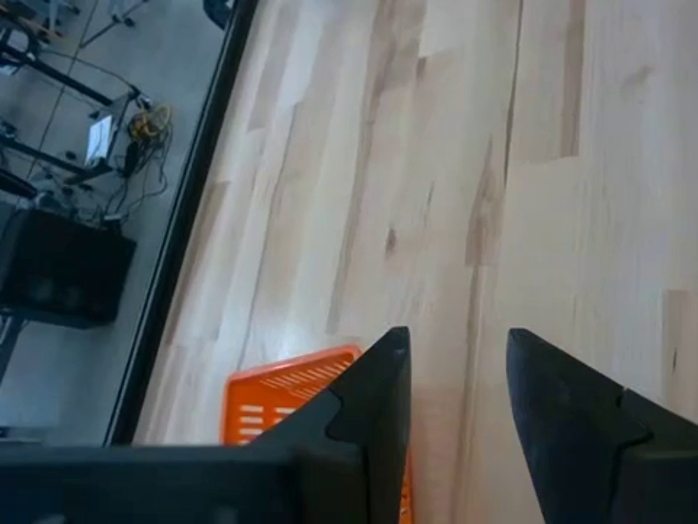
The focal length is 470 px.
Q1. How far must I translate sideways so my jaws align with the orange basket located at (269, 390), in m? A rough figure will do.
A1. Left 0.11 m.

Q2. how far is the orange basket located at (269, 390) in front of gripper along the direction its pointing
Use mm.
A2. About 160 mm.

